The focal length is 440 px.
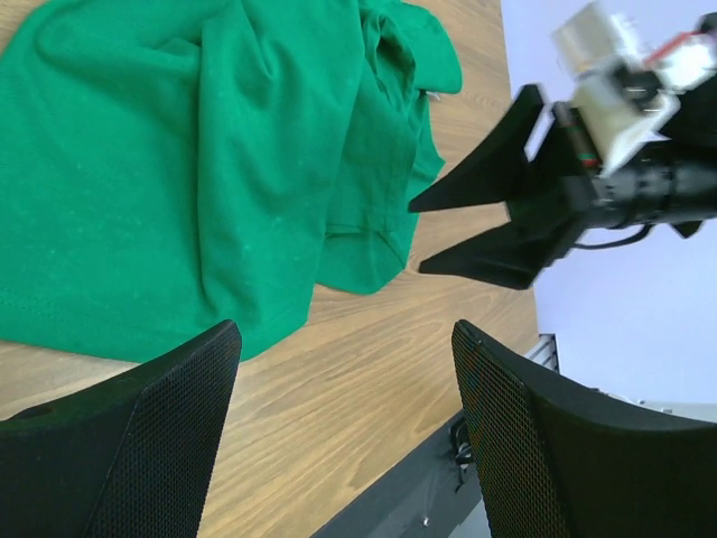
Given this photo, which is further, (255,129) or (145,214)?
(255,129)

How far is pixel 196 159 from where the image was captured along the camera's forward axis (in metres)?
0.27

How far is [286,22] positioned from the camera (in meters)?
0.29

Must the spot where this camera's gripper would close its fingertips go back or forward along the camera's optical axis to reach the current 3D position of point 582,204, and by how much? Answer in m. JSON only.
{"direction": "forward", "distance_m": 0.086}

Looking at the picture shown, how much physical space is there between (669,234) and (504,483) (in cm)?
76.3

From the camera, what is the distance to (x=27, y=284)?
8.05 inches

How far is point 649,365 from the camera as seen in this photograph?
74.5 centimetres

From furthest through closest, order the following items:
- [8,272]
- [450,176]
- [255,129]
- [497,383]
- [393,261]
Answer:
[393,261] > [450,176] > [255,129] > [8,272] > [497,383]

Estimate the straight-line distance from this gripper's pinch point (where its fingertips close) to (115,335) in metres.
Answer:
0.15

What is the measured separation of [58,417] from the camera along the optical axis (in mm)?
69

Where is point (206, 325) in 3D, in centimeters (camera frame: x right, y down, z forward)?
(-9.8, 3.2, 27.7)

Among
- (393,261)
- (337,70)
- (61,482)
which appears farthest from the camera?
(393,261)

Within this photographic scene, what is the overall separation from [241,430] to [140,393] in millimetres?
228

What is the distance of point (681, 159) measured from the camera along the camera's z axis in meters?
0.27

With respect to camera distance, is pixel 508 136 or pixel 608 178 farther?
pixel 508 136

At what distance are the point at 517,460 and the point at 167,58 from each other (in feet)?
0.87

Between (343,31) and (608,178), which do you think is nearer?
(608,178)

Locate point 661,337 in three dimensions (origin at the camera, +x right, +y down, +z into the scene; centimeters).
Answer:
(50.1, 10.5, 72.6)

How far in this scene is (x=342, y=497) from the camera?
0.37 m

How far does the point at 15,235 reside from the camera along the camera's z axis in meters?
0.20

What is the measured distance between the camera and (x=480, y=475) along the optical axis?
0.12m

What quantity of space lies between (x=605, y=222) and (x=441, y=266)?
0.11 m

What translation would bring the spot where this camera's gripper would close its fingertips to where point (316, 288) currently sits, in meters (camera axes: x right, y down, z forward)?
(-0.031, -0.005, 0.210)

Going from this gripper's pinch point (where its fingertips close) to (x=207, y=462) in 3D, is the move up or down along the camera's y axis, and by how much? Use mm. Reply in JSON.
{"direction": "down", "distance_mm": 35}

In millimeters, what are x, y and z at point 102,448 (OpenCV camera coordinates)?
(-43, 28, 71)

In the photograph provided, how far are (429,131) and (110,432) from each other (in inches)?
20.11

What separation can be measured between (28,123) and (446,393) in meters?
0.46
